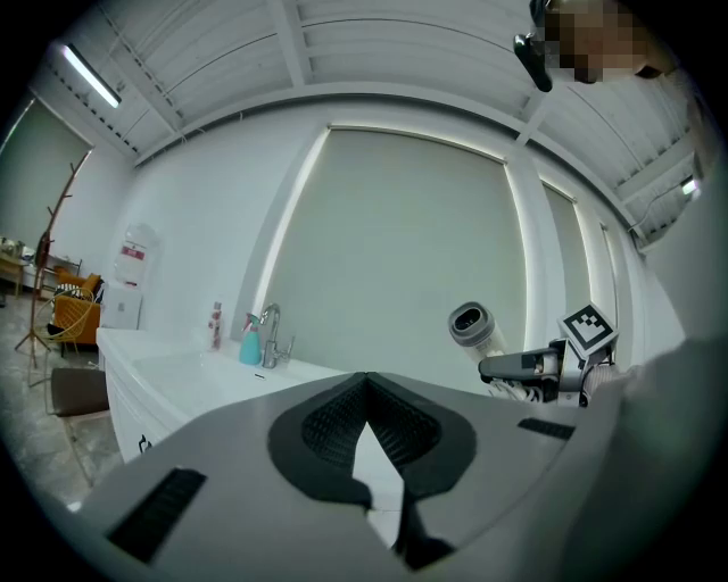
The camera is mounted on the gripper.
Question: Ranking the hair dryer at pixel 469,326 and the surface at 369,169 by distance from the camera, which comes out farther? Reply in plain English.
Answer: I think the surface at 369,169.

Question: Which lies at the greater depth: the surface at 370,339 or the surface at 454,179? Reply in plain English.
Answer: The surface at 454,179 is further away.

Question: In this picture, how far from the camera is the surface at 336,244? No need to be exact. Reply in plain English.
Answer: 0.91m or so.

